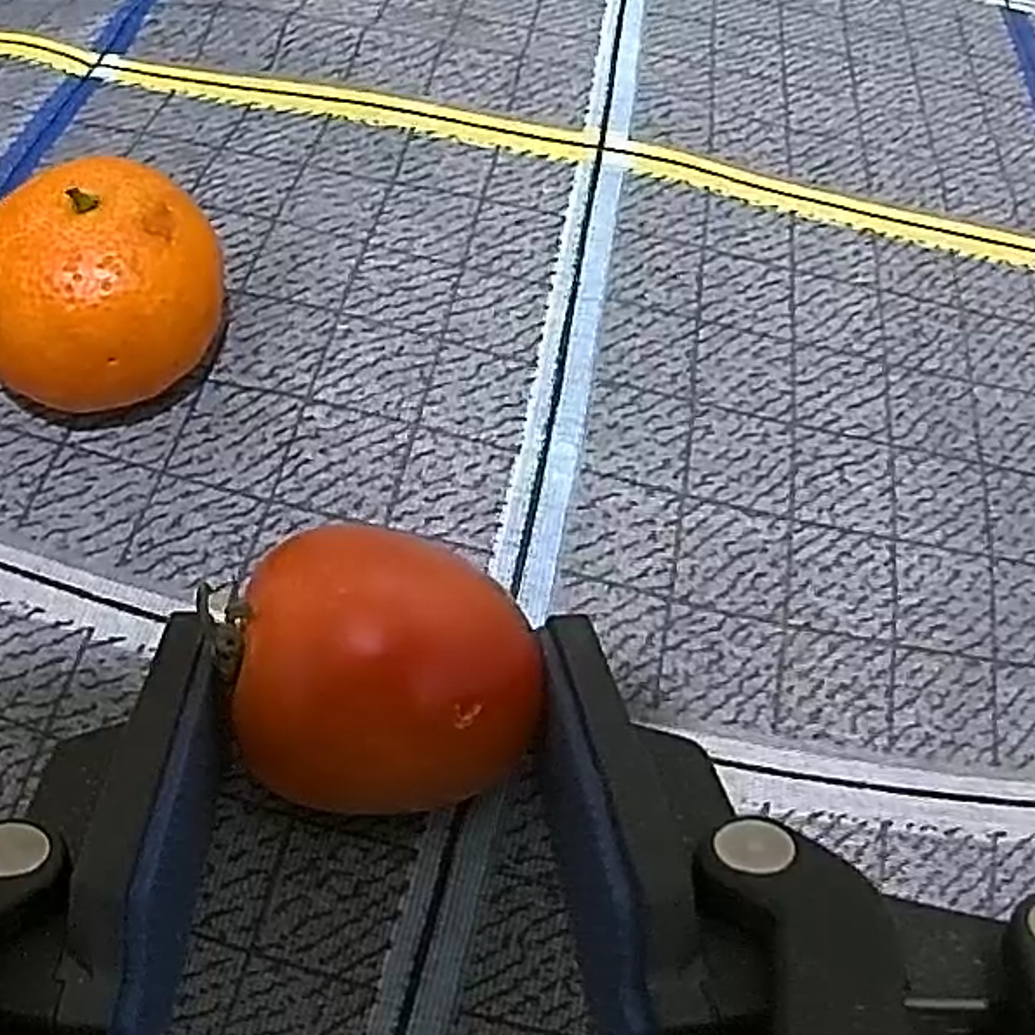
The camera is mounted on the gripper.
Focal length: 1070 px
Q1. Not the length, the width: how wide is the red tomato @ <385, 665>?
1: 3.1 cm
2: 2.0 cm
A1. 1

